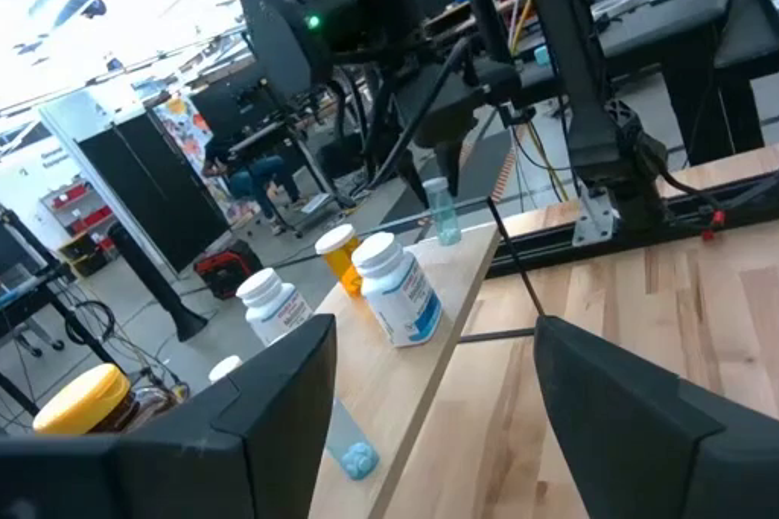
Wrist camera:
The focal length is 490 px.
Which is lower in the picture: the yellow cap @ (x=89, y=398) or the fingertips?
The yellow cap @ (x=89, y=398)
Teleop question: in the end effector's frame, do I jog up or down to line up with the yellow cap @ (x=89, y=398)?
Down
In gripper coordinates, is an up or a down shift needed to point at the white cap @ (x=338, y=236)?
Down
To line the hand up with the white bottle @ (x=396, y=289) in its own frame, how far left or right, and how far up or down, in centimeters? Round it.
Left 1 centimetre, then down 10 centimetres
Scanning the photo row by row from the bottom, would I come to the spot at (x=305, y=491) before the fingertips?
Yes
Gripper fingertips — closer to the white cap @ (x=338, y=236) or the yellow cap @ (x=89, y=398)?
The yellow cap
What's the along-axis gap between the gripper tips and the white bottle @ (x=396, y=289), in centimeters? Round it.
About 24 centimetres
